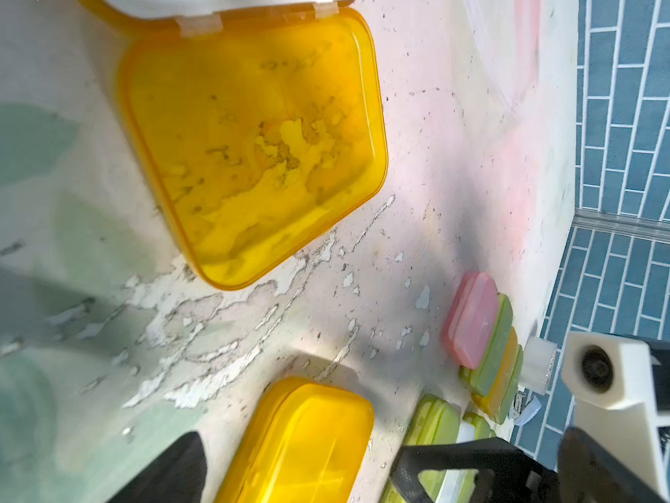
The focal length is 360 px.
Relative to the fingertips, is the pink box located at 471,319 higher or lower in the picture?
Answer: Higher.
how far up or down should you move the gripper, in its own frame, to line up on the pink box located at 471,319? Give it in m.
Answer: Down by 0.114 metres.
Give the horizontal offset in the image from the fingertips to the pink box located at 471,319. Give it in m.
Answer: Right by 0.077 metres.
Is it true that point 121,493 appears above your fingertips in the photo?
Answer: No.
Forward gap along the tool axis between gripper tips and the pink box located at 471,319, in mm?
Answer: 179 millimetres.
